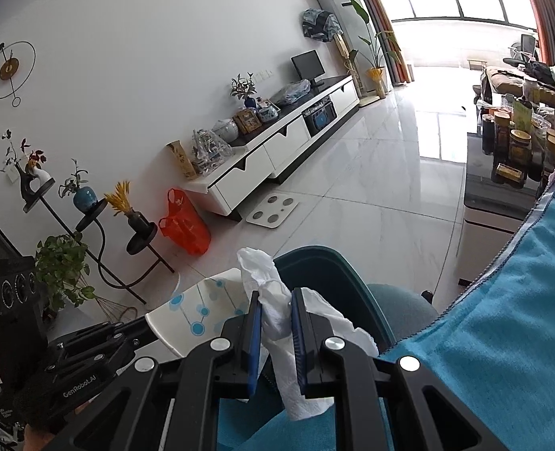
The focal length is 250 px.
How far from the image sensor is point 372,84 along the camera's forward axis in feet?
8.146

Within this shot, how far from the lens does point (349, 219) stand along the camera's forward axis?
4.014ft

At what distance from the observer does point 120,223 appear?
129.4cm

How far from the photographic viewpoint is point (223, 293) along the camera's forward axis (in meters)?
0.167

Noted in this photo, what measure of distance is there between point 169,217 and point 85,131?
80.2cm

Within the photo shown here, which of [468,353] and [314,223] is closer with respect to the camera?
[468,353]

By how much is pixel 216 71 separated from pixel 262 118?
0.532 m

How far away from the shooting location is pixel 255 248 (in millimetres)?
1346

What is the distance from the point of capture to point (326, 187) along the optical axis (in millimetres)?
1509

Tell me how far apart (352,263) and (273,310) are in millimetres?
973

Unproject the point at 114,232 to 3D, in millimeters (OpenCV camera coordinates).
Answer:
(-1004, 32, 1273)

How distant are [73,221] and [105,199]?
36.4cm

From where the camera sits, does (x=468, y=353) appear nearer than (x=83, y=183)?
Yes

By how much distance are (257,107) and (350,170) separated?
2.818 feet

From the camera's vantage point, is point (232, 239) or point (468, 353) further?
point (232, 239)

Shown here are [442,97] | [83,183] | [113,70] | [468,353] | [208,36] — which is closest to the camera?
[468,353]

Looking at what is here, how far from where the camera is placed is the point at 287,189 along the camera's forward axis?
1670 millimetres

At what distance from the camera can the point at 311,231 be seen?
1.266 metres

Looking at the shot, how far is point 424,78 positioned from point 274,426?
13.293 feet

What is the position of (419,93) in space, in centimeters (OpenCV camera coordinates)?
(168.4, -158.9, 225.1)

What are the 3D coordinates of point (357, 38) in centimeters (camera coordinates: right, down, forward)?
(94.1, -220.8, 214.7)

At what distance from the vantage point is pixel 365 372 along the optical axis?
0.055 metres

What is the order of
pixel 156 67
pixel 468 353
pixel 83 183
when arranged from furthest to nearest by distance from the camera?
pixel 156 67 → pixel 83 183 → pixel 468 353
